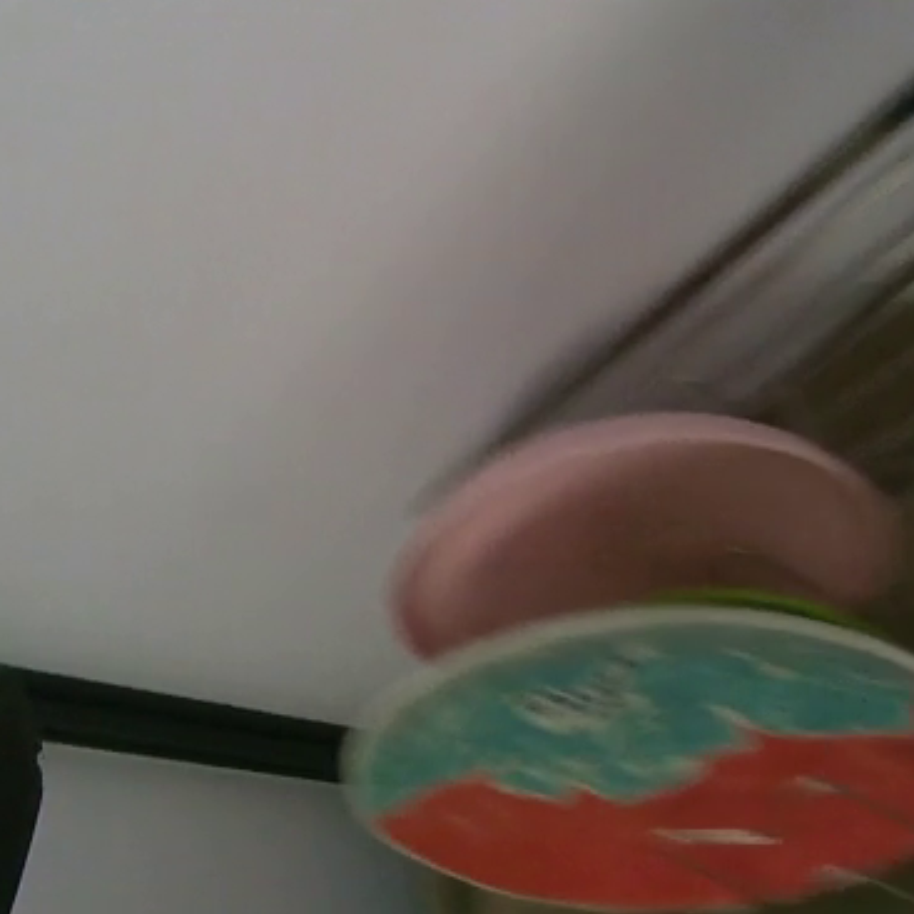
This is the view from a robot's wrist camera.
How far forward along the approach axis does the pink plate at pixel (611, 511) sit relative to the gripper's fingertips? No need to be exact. The pink plate at pixel (611, 511) is 9 inches ahead.
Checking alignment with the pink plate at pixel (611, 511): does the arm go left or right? Right.
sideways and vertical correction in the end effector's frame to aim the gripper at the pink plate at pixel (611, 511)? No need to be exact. The in-plane displacement from the gripper axis to the pink plate at pixel (611, 511) amounts to 2 inches right and 5 inches down.
